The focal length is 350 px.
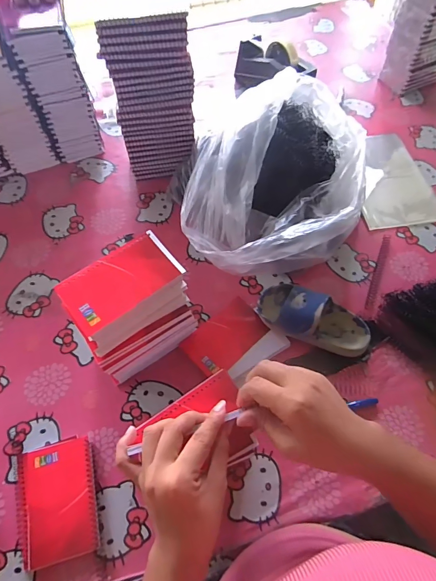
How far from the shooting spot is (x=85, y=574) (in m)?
0.417

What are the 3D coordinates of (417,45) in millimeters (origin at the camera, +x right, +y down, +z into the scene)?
(458, -564, 808)

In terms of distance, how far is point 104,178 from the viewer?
2.415ft

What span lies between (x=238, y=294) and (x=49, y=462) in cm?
36.4

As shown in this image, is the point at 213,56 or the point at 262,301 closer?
the point at 262,301

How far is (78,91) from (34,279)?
0.365 metres

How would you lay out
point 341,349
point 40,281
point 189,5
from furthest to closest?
point 189,5 → point 40,281 → point 341,349

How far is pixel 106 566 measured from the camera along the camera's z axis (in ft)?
1.381

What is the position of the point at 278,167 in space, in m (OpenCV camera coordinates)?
(0.097, -0.195, 0.557)

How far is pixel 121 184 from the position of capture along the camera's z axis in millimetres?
726

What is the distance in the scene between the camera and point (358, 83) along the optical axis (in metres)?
0.904

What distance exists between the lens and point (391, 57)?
883mm

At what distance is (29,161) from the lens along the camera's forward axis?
728 mm

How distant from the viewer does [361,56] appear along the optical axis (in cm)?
103.1

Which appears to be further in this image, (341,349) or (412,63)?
(412,63)

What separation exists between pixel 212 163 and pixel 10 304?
0.412 meters

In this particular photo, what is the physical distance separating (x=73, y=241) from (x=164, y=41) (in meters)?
0.365

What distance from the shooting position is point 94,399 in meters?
0.517

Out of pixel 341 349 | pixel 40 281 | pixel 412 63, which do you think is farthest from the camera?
pixel 412 63

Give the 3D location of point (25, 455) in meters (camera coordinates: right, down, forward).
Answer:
(-0.261, 0.223, 0.474)

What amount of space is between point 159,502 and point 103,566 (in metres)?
0.230

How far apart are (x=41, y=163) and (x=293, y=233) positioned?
0.565 m

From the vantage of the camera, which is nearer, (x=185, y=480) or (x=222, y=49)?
(x=185, y=480)
